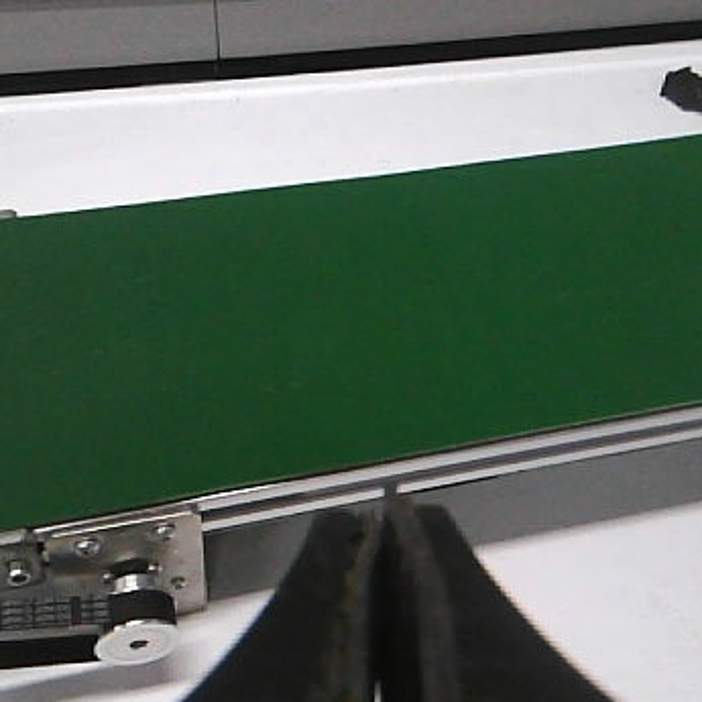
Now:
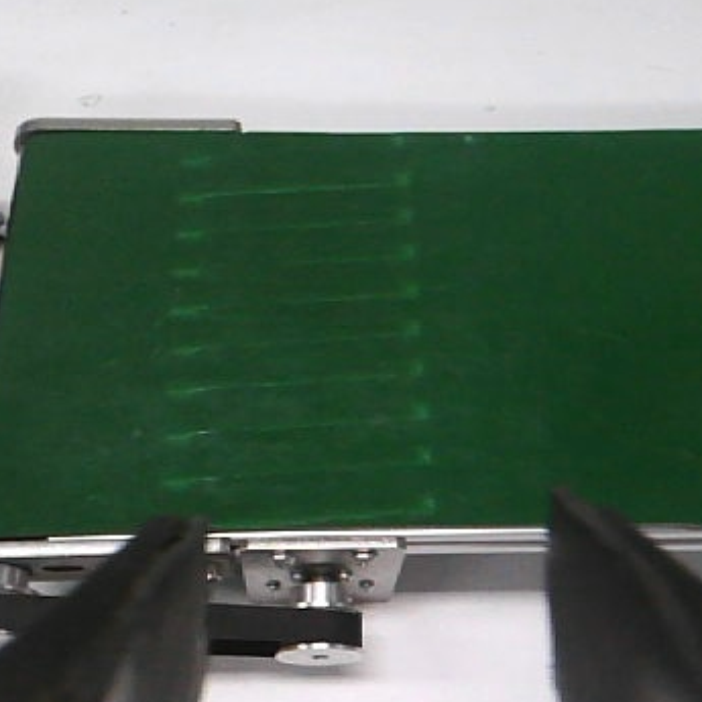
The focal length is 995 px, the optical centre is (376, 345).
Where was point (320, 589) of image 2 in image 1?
[130, 580]
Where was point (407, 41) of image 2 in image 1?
[173, 165]
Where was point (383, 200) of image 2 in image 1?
[153, 252]
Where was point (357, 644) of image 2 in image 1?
[169, 619]
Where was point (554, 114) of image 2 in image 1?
hidden
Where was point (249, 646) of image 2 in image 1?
[71, 647]
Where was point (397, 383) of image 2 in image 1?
[181, 386]
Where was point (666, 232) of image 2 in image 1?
[395, 245]
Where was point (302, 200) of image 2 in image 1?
[80, 261]
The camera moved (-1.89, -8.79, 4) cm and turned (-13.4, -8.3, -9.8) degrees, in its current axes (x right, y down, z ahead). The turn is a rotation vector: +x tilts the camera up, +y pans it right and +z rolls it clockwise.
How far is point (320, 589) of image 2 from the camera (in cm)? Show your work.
Same point in image 1: (130, 580)
Lens distortion: small
Without the rotation = (130, 580) rotated by (13.4, 8.3, 9.8) degrees = (267, 310)
Shift in y = 310 − 589 = -279 px
Pixels from centre = 310 − 345 = -35 px
Depth = (focal length × move down − pixels from centre × move ahead) / shift = (995 × (-8.79) − (-35) × 4) / (-279) = (-8746.05 − (-140)) / (-279) = -8606.05 / (-279) = 30.8 cm
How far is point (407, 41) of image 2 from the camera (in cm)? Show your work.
Same point in image 1: (173, 165)
Lens distortion: small
Without the rotation = (173, 165) rotated by (13.4, 8.3, 9.8) degrees = (366, -107)
Shift in y = -107 − 41 = -148 px
Pixels from centre = -107 − 345 = -452 px
Depth = (focal length × move down − pixels from centre × move ahead) / shift = (995 × (-8.79) − (-452) × 4) / (-148) = (-8746.05 − (-1808)) / (-148) = -6938.05 / (-148) = 46.9 cm
